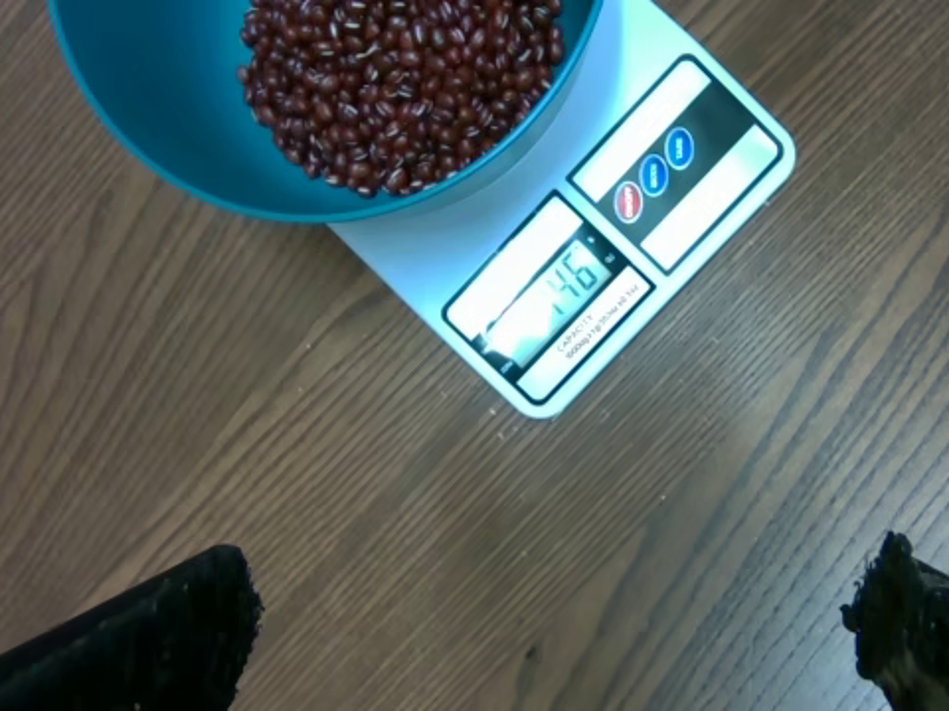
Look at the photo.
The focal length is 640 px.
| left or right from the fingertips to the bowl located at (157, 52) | left |
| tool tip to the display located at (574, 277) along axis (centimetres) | 17.2 |
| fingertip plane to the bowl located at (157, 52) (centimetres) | 16.8 |
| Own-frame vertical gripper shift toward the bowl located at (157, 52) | up |
